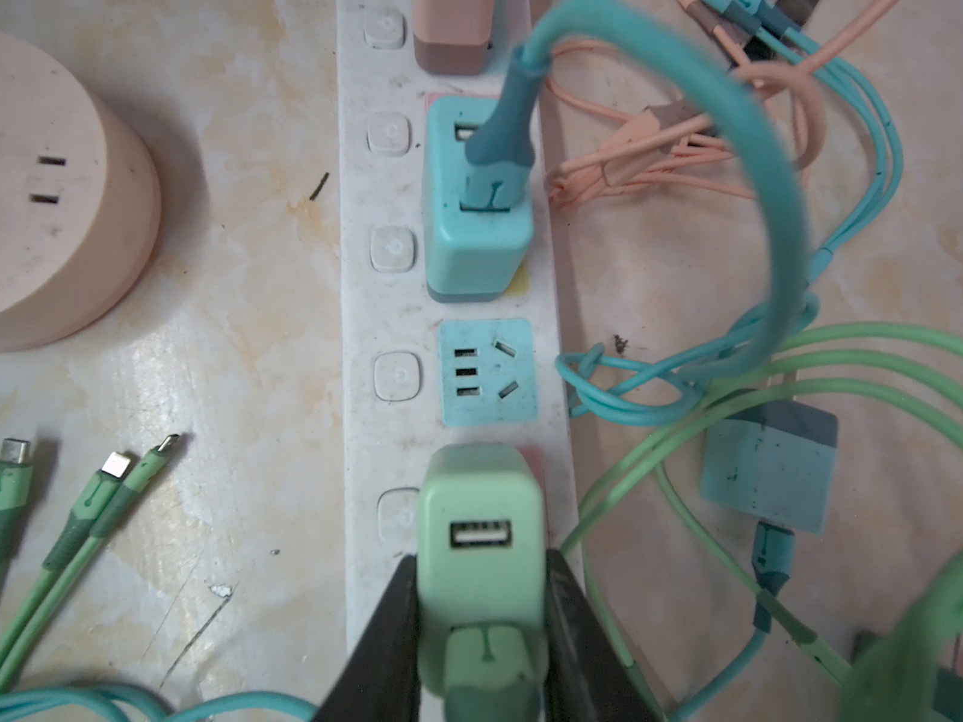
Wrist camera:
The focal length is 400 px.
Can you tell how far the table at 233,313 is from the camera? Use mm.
Roughly 161 mm

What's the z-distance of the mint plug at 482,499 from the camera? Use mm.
Roughly 81 mm

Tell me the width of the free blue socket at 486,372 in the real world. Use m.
Roughly 0.033 m

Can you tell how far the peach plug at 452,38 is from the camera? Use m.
Roughly 0.140 m

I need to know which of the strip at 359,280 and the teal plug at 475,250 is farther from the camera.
The strip

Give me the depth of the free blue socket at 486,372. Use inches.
Roughly 5.5 in

